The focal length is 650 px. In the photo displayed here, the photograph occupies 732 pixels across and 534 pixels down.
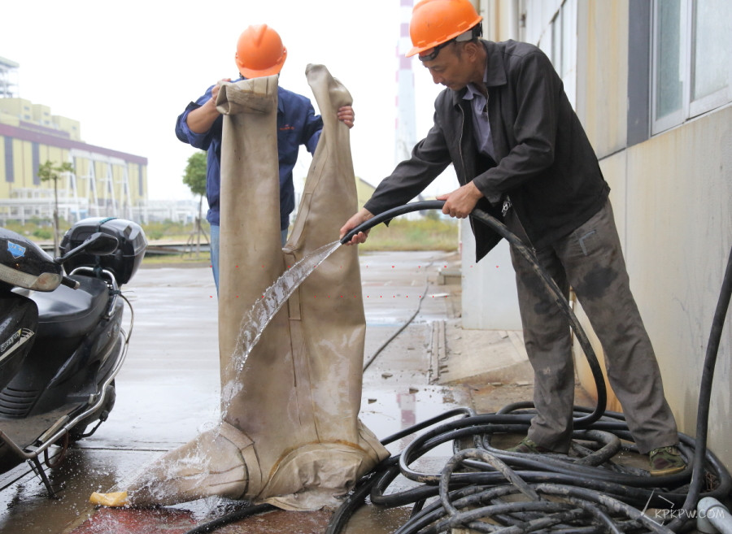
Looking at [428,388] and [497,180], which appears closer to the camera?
[497,180]

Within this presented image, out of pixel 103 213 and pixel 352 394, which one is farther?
pixel 103 213

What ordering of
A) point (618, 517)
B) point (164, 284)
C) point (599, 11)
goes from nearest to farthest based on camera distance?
point (618, 517) → point (599, 11) → point (164, 284)

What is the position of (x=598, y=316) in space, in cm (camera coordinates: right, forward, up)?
(86, 241, -18)

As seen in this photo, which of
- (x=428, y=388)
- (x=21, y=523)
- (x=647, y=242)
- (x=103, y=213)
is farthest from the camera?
(x=103, y=213)

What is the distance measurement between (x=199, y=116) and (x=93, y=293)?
1040 millimetres

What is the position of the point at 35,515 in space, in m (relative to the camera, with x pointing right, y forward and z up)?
(-1.31, 2.59, -0.99)

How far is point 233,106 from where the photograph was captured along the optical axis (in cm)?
253

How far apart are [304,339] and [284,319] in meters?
0.13

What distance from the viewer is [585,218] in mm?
2445

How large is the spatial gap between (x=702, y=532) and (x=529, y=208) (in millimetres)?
1235

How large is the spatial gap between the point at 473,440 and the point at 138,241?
2.14m

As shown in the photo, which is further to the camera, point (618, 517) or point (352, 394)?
point (352, 394)

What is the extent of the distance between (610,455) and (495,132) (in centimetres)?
130

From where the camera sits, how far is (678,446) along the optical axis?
7.71ft

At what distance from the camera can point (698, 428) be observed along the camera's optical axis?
2.02 m

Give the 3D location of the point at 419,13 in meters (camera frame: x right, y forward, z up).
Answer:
(0.19, 2.35, 0.91)

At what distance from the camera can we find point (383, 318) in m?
8.12

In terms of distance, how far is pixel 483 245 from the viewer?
9.01ft

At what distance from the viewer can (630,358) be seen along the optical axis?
2365mm

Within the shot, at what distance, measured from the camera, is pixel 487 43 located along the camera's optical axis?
2.47m

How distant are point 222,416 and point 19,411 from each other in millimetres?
977

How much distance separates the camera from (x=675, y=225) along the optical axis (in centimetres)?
268
